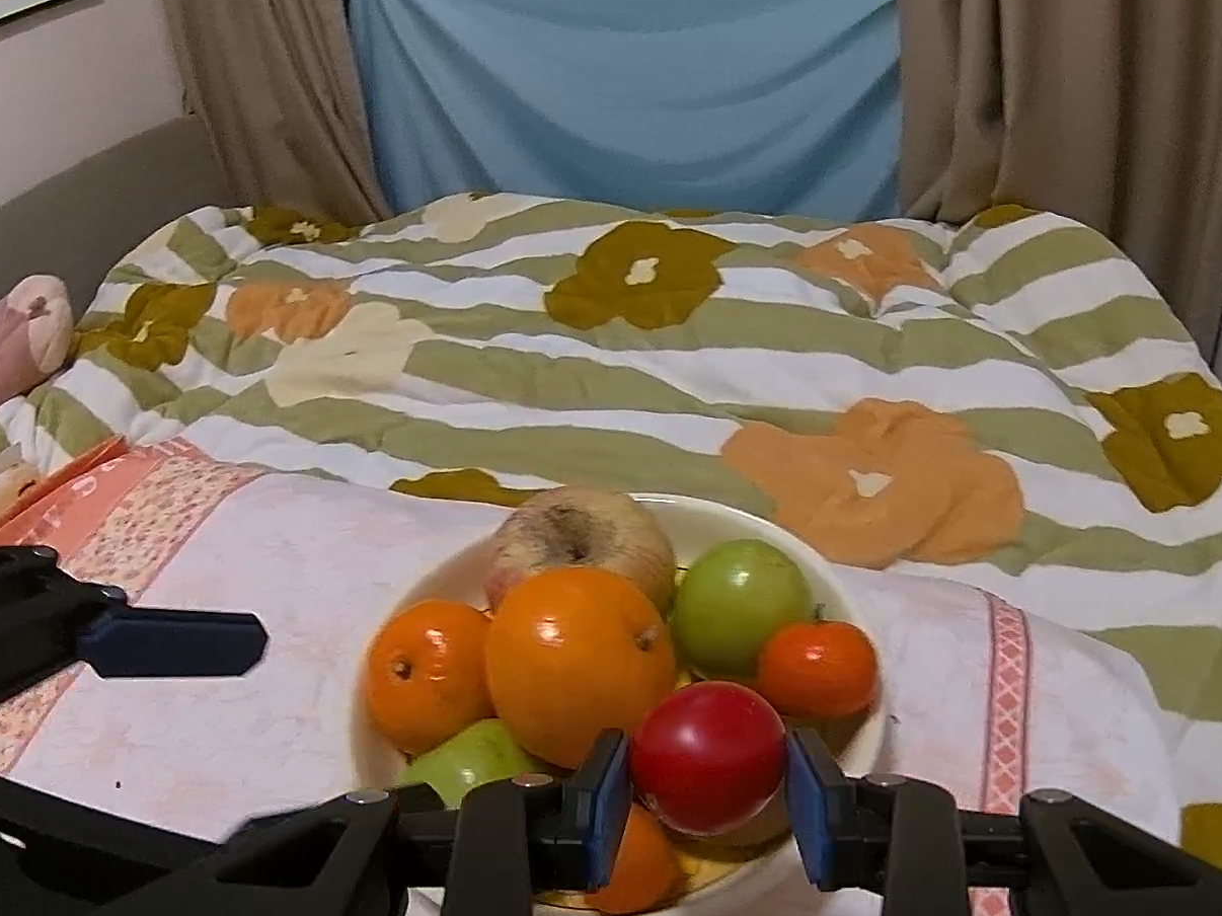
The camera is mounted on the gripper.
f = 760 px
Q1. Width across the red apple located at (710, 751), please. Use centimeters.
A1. 2.9 centimeters

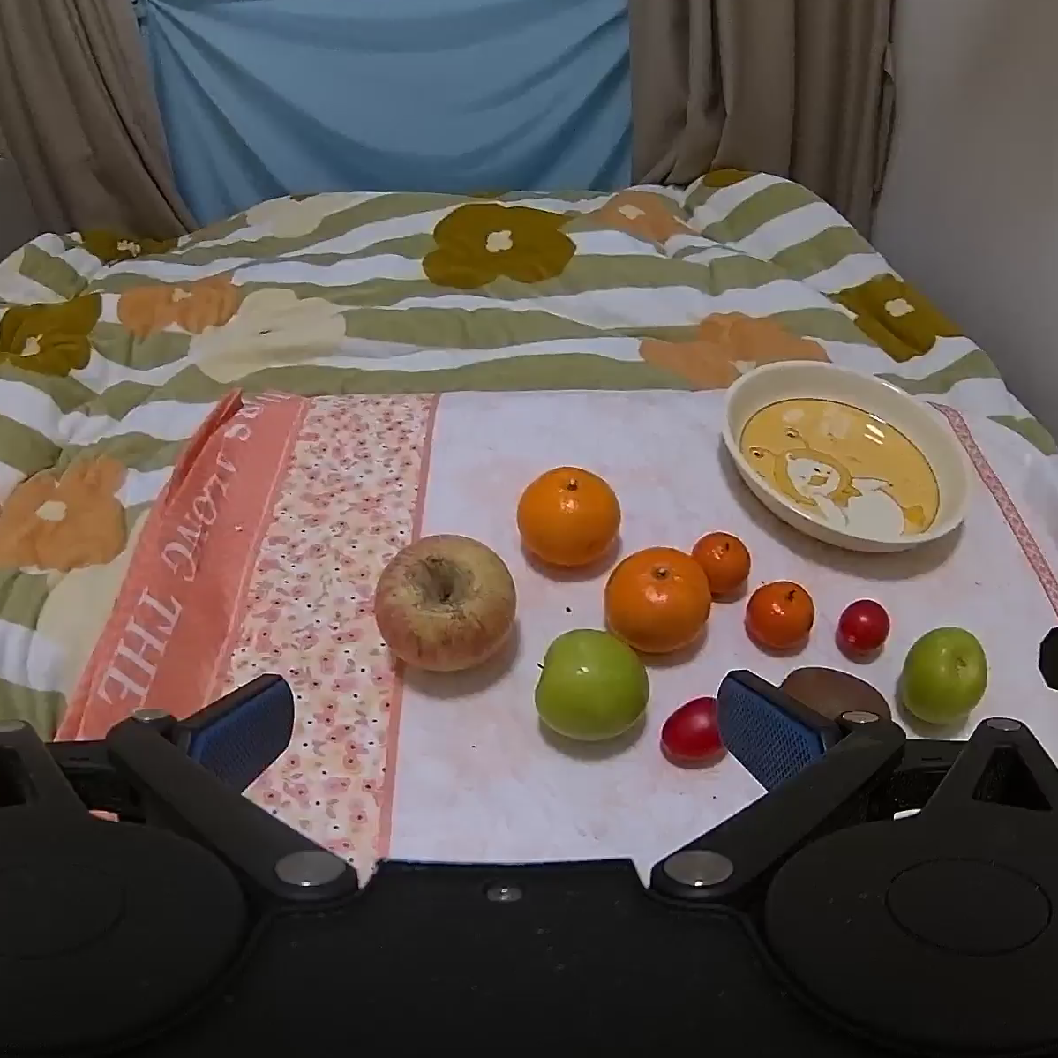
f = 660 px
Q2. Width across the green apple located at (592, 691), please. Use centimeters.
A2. 5.3 centimeters

